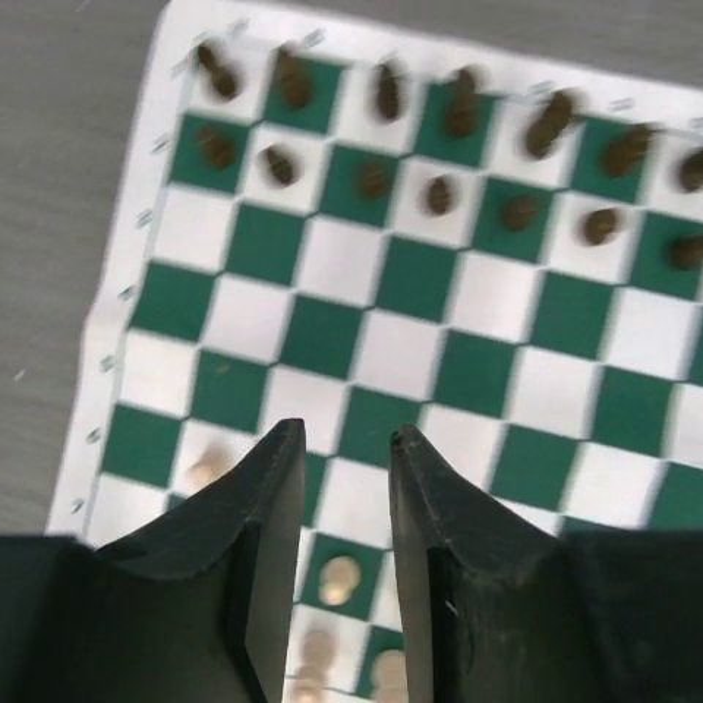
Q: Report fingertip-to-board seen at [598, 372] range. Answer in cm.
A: 18.4
